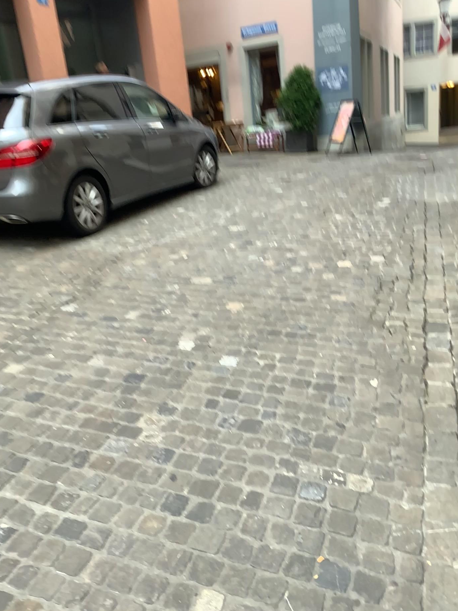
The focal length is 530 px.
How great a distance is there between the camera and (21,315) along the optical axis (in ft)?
11.8

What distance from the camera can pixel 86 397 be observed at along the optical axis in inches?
101

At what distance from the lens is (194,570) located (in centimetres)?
165

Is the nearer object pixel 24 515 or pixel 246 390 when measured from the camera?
pixel 24 515

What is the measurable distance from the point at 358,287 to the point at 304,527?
222 centimetres

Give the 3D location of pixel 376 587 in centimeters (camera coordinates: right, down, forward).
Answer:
(43, 82, 157)

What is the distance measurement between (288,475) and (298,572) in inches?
16.7

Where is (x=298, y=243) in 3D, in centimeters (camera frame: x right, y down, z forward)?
(64, -57, 481)

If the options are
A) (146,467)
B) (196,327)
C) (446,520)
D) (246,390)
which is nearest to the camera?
(446,520)

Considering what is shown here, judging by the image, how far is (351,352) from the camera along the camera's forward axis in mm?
2857

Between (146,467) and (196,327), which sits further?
(196,327)

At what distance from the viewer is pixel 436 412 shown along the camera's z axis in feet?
7.65

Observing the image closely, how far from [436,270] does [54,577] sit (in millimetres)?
3294

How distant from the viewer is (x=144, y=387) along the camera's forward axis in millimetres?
2628

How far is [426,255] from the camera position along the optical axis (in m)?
4.28

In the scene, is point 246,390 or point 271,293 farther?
point 271,293

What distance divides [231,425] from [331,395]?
0.51 meters

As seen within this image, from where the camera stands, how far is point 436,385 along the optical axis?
2.53 meters

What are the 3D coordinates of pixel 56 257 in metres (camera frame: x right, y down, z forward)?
(-1.61, -0.44, 4.94)

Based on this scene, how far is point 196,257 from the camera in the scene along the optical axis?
4.59 m

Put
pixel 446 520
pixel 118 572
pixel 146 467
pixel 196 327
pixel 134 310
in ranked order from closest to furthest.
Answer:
pixel 118 572 < pixel 446 520 < pixel 146 467 < pixel 196 327 < pixel 134 310

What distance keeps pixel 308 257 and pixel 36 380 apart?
2.46 meters

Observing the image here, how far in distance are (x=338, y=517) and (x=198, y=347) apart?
1388 mm
